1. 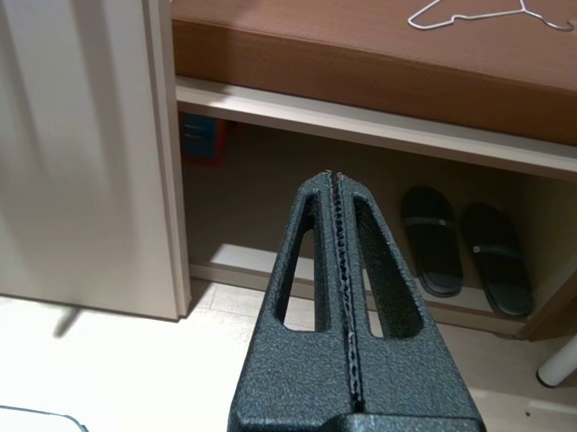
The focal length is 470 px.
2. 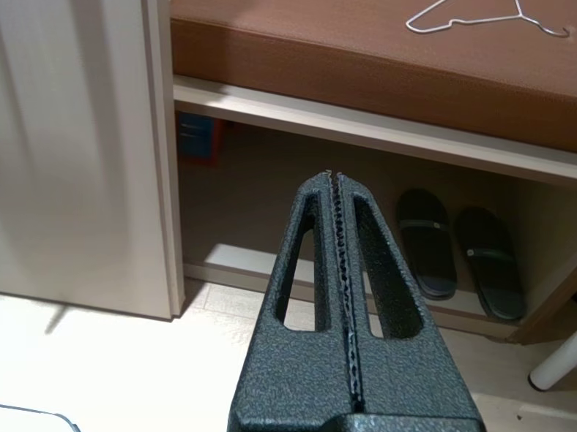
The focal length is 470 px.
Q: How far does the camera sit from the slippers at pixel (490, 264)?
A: approximately 924 millimeters
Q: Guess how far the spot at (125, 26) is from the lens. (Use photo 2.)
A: approximately 470 millimeters
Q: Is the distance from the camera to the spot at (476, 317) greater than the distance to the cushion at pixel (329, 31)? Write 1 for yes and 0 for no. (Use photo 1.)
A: 1
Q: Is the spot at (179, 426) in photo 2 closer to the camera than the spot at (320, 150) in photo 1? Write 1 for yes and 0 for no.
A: 1
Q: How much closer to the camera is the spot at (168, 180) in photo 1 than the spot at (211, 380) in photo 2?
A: 187 millimeters
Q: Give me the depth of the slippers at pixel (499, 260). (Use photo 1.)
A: approximately 919 millimeters
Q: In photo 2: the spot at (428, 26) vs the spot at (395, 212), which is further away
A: the spot at (395, 212)
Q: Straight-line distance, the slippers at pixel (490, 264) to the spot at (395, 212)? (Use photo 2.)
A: approximately 220 millimeters
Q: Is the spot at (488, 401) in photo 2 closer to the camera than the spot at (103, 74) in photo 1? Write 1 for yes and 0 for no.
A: 0
